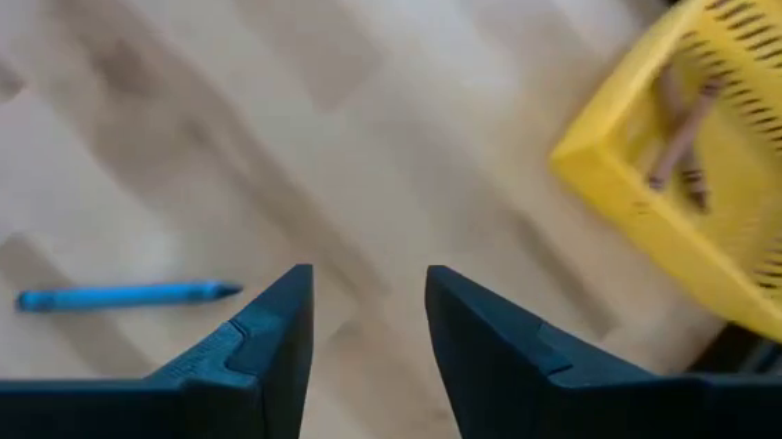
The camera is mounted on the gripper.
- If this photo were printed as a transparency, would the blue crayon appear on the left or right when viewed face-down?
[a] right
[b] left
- [a]
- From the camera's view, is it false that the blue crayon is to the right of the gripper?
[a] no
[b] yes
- [b]
